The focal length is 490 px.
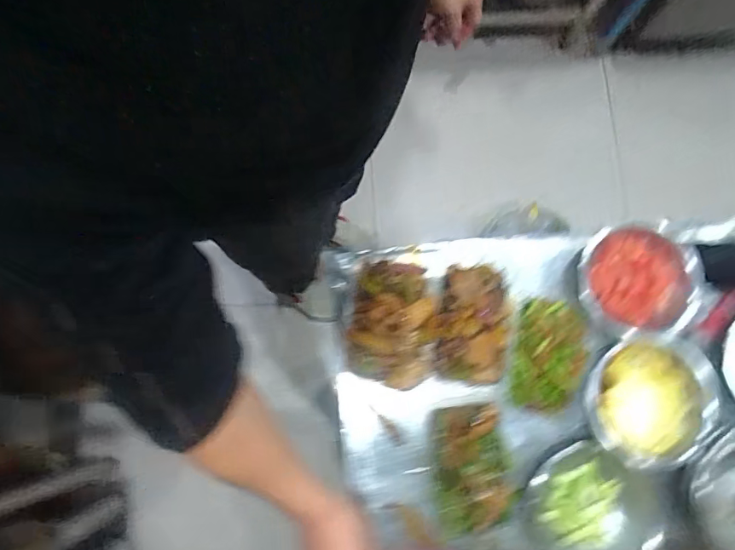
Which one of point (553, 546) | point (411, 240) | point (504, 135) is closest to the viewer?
point (553, 546)

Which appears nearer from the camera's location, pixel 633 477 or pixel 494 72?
pixel 633 477

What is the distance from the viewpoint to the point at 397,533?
59.3 cm

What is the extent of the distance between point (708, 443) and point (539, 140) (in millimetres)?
1265

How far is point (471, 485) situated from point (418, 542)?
0.099 meters

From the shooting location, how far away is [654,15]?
1.466 metres

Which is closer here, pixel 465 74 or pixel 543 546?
pixel 543 546

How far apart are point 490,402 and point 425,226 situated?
3.223 ft

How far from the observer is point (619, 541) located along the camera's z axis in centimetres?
57.8

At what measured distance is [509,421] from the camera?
60.0cm

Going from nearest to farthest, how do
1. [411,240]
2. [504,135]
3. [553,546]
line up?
1. [553,546]
2. [411,240]
3. [504,135]

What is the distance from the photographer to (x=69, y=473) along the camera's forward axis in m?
1.190

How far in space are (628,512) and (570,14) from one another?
1364mm

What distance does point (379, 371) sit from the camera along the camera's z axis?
605 mm

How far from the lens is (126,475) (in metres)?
1.304

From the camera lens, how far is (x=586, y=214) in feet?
5.217

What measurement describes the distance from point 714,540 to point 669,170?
1.352m

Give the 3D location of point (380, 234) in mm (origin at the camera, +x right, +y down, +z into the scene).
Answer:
(39, -121, 1448)

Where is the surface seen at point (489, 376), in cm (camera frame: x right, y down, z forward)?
(15.4, 12.8, 61.1)

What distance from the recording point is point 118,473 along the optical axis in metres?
1.291

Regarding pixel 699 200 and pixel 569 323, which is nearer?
pixel 569 323

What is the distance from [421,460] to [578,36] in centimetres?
156.3

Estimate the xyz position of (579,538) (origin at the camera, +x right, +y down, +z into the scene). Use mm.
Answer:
(263, 327, 603)
